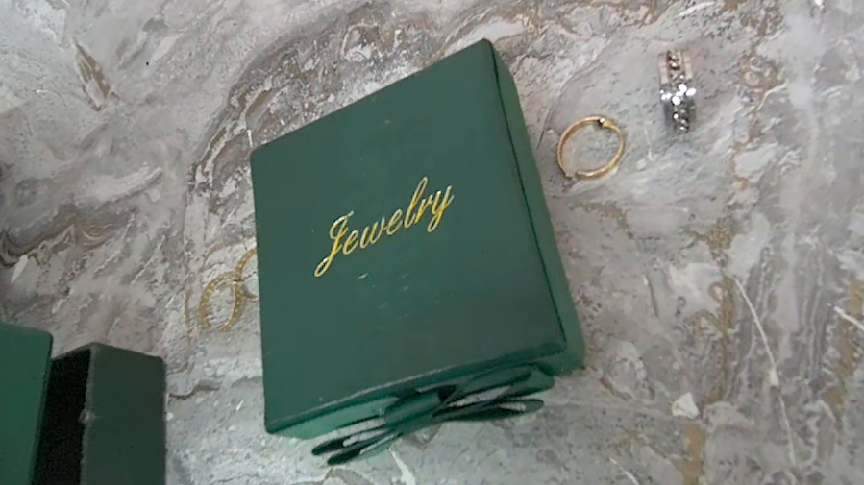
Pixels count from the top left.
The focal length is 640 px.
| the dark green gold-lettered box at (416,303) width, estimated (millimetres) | 86 |
